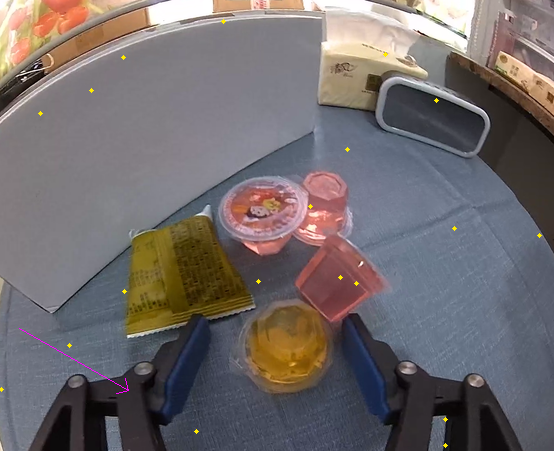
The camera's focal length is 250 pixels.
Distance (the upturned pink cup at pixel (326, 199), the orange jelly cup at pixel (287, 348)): 84 millimeters
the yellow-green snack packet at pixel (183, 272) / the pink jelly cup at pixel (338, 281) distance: 76 millimeters
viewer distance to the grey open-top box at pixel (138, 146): 122 millimeters
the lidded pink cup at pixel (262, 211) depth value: 132 millimeters
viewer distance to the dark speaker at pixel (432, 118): 221 millimeters
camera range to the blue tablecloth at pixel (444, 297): 128 millimeters
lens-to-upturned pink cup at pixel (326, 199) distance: 140 millimeters
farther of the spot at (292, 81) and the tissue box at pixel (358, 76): the tissue box at pixel (358, 76)
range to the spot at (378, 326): 119 millimeters
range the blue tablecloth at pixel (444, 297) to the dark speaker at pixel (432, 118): 201 millimeters
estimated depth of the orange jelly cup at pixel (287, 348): 91 millimeters
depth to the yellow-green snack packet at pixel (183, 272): 119 millimeters
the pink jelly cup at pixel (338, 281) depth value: 108 millimeters
